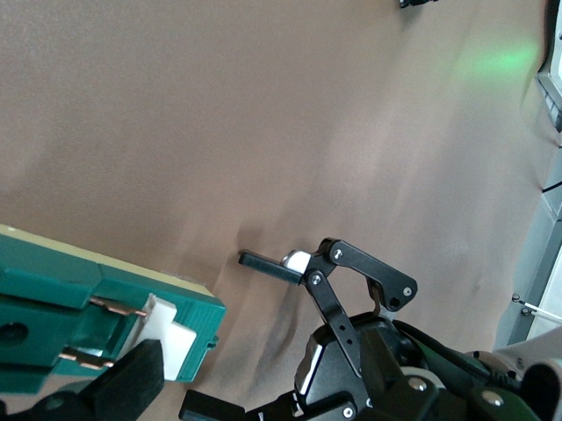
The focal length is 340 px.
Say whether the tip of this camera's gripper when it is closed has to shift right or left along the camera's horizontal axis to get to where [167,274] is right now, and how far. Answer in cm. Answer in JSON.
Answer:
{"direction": "left", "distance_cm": 5.1}

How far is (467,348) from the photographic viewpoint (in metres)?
0.50

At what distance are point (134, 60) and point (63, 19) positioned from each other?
0.03 m

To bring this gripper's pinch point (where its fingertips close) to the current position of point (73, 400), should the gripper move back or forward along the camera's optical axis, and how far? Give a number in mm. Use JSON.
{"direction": "back", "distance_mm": 64}

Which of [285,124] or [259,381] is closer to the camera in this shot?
[285,124]

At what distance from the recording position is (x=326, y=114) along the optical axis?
9.08 inches

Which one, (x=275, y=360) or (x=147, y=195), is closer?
(x=147, y=195)

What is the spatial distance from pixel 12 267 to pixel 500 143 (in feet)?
1.58

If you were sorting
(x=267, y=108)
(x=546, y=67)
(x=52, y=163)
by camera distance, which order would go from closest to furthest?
(x=52, y=163) < (x=267, y=108) < (x=546, y=67)

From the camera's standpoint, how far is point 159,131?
16.6 cm

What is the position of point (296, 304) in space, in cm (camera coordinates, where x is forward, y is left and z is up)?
(25.4, -1.0, -6.9)

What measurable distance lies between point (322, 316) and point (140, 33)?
0.571 ft

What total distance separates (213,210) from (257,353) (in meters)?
0.11

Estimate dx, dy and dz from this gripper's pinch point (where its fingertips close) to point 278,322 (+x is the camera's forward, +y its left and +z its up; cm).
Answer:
(8.2, -0.8, -2.0)

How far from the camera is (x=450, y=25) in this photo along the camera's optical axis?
298mm

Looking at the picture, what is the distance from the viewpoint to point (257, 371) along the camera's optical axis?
0.799ft

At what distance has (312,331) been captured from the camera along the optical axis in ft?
0.89

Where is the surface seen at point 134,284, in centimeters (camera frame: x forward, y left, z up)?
(14.2, 6.2, -3.1)

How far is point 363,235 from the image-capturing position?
0.939 feet

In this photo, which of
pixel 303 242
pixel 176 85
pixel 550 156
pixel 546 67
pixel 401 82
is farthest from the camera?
pixel 550 156

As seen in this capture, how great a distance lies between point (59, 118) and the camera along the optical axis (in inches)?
5.50

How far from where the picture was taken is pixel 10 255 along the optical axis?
0.11 meters

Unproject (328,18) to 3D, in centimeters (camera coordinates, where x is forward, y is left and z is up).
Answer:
(21.4, -2.9, 12.3)

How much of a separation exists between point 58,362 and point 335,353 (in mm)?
137

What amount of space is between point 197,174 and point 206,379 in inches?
5.21

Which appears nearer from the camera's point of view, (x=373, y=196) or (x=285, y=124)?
(x=285, y=124)

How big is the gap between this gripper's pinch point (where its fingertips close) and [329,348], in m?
0.05
